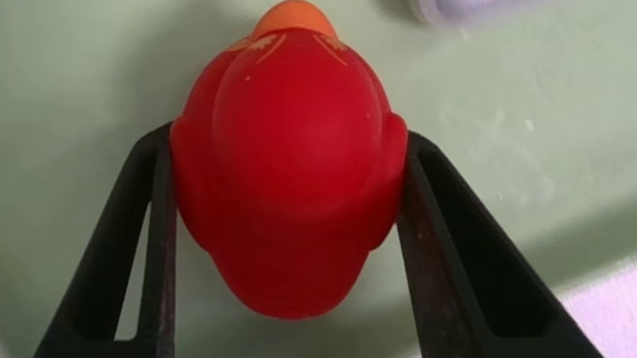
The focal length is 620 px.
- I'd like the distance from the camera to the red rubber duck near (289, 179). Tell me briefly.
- Maybe 9.4 centimetres.
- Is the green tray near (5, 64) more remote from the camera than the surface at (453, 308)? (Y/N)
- Y
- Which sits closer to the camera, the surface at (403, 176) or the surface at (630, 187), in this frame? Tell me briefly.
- That would be the surface at (403, 176).
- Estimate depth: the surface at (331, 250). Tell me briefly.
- Depth: 10.5 centimetres.
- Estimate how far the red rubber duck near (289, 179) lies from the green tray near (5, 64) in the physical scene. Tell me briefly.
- Around 6.9 centimetres.
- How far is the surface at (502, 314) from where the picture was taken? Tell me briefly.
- The depth is 8.7 centimetres.
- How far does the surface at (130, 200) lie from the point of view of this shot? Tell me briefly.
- I'd estimate 9.8 centimetres.
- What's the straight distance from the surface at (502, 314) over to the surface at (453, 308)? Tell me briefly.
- It's about 0.7 centimetres.
